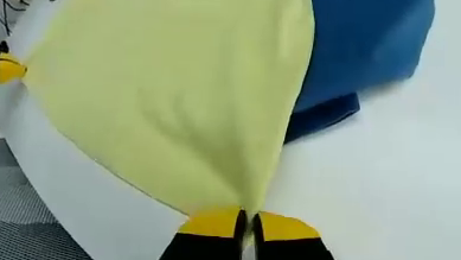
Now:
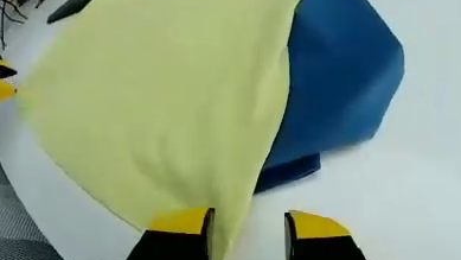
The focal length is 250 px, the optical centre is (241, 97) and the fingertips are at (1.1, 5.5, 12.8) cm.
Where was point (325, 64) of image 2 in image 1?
[350, 1]
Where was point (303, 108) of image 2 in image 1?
[333, 46]
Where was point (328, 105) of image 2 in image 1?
[361, 41]
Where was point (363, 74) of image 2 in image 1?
[392, 10]
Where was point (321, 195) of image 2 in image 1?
[362, 140]
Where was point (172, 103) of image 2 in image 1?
[184, 57]
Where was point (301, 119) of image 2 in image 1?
[331, 58]
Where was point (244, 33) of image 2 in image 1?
out of view
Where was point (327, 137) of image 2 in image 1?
[362, 76]
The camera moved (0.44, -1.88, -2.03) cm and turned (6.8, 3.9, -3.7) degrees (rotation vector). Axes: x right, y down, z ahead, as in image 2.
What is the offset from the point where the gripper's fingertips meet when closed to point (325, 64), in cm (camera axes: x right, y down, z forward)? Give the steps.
Same point in image 1: (350, 1)
Lens distortion: too large to triangulate
Depth by eye ≈ 19.4 cm
Right of the camera ≈ 6.8 cm
Down from the camera ≈ -2.6 cm
From the fingertips = (right, down, depth) - fingertips = (6.8, -2.6, 19.4) - (1.1, 5.5, 12.8) = (5.7, -8.1, 6.6) cm
Would closing now pinch that exact spot? no
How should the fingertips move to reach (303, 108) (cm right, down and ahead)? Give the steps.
Same point in image 1: (333, 46)
Lens distortion: too large to triangulate
Depth by eye ≈ 18.1 cm
Right of the camera ≈ 4.6 cm
Down from the camera ≈ 0.9 cm
From the fingertips = (right, down, depth) - fingertips = (4.6, 0.9, 18.1) - (1.1, 5.5, 12.8) = (3.5, -4.6, 5.3) cm
Would closing now pinch that exact spot? no
